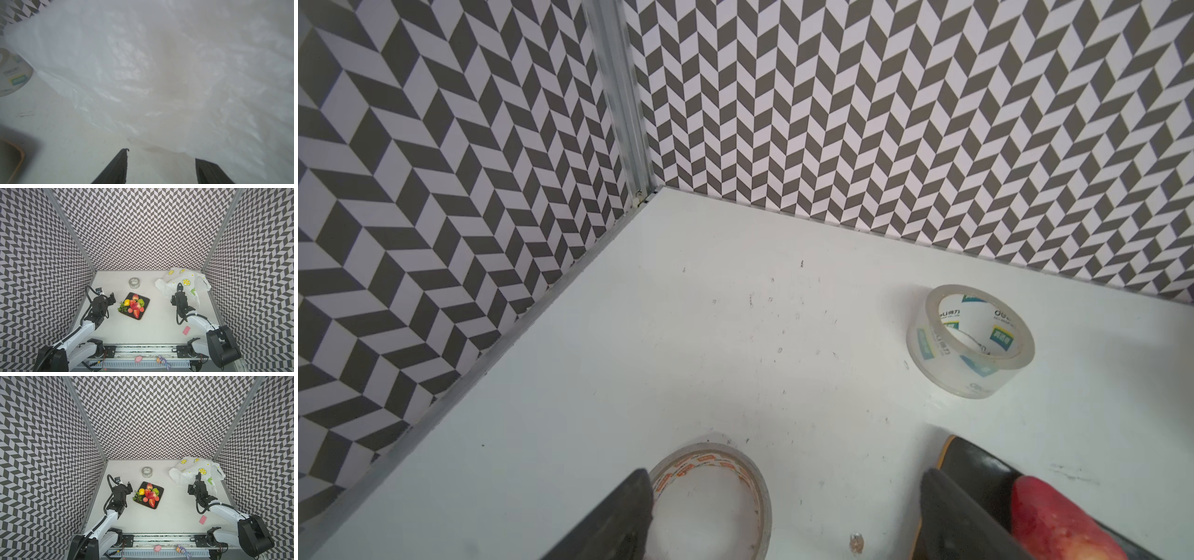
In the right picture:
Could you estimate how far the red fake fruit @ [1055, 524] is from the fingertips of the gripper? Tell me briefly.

From the fingertips, the distance to the red fake fruit @ [1055, 524] comes to 22.6 centimeters.

